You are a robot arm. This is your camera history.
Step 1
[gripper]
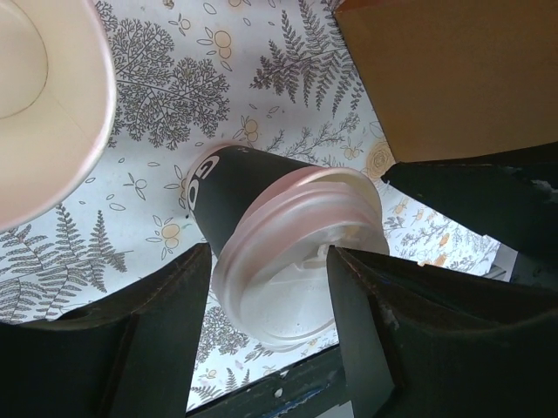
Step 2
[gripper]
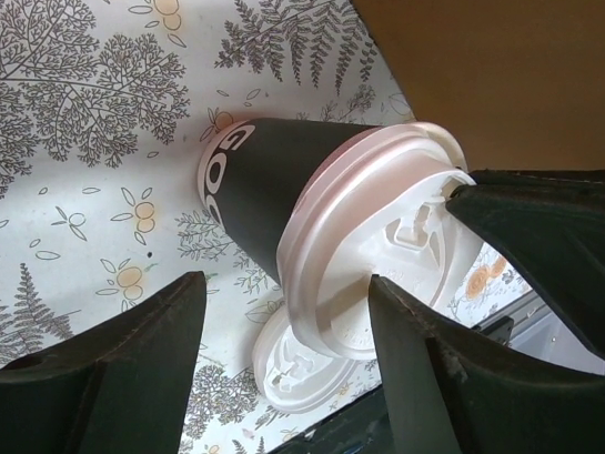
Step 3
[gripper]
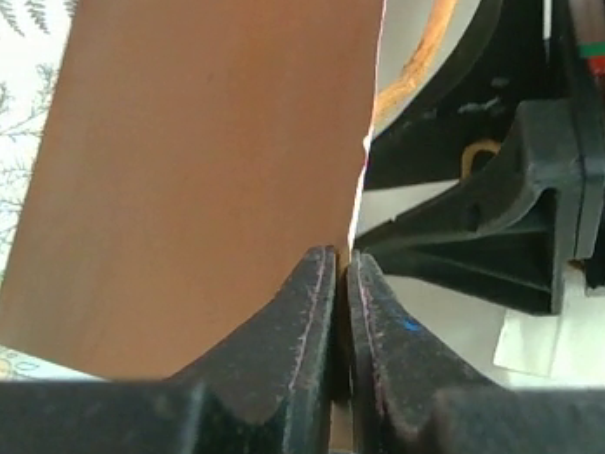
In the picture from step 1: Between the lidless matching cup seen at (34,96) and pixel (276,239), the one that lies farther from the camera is the lidless matching cup seen at (34,96).
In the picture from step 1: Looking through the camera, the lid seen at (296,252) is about 5.5 inches away.
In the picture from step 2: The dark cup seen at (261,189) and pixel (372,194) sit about 2.0 inches from each other.
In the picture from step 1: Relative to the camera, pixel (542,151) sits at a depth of 5.6 inches.
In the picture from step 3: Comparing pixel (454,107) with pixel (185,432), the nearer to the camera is pixel (185,432).
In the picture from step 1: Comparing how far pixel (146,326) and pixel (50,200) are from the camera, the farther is pixel (50,200).
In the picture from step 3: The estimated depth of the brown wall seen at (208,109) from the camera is 8.0 inches.
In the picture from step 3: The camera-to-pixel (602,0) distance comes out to 6.5 inches.
